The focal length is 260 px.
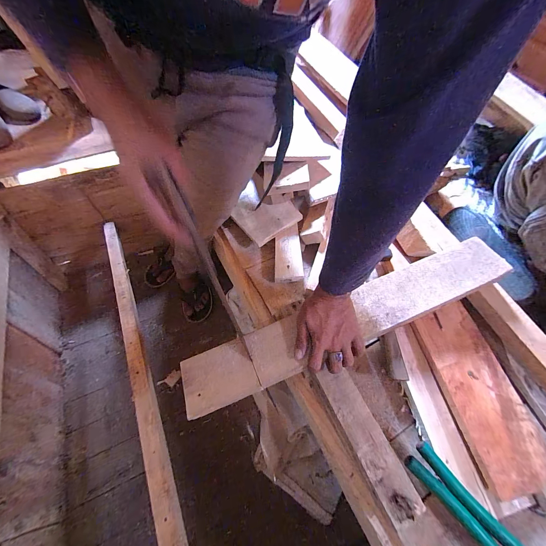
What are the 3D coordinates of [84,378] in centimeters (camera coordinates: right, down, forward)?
(-60.8, 33.8, 84.4)

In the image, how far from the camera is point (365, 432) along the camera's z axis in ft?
1.31

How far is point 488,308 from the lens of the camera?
0.50m

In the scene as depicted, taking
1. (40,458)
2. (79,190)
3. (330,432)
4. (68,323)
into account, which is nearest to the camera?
(330,432)

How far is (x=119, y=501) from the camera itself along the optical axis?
67.6cm

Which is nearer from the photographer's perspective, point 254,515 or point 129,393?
point 254,515

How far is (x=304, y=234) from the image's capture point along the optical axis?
61.1cm

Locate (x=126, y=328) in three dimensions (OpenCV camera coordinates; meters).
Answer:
(-0.350, 0.133, 0.625)

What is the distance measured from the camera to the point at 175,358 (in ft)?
2.89

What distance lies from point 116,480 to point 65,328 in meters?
0.52

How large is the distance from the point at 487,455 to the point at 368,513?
0.19 metres

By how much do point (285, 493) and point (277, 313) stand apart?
0.55m

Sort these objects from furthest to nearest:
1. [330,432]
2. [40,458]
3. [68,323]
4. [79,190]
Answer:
[68,323]
[79,190]
[40,458]
[330,432]

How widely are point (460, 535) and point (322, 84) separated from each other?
3.241 feet

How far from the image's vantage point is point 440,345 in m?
0.47

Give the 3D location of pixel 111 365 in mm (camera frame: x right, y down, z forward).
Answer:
(-541, 309, 880)

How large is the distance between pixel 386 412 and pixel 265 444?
36.4 centimetres

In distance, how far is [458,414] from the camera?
410mm

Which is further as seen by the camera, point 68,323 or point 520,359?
point 68,323

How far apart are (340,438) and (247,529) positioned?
0.48 meters

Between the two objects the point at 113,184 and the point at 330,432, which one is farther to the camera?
the point at 113,184

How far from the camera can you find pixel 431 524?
36.7cm

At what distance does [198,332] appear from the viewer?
0.93m
